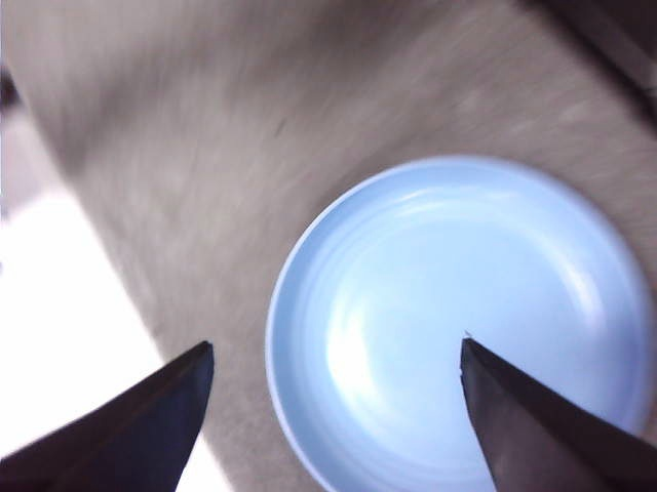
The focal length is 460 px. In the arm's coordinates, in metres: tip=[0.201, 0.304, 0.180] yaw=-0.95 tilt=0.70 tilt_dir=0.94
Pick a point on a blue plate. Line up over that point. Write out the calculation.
Blue plate: at (462, 318)
Where the gripper would land: (404, 370)
Offset right in the image ≈ 0.035 m
Offset up in the image ≈ 0.029 m
Image right, in the arm's axes = (cos(yaw), sin(yaw)) = (cos(-0.95), sin(-0.95)) = (0.582, -0.813)
Image up, in the arm's axes = (-sin(yaw), cos(yaw)) = (0.813, 0.582)
Move = offset right × image right + offset up × image up = 0.035 × (0.582, -0.813) + 0.029 × (0.813, 0.582) = (0.044, -0.012) m
Goal = tip + move = (0.201, 0.304) + (0.044, -0.012) = (0.245, 0.292) m
Distance to move = √(0.044² + (-0.012)²) = 0.046 m
Already lined up (within 0.02 m)? 0.046 ≥ 0.02, so no
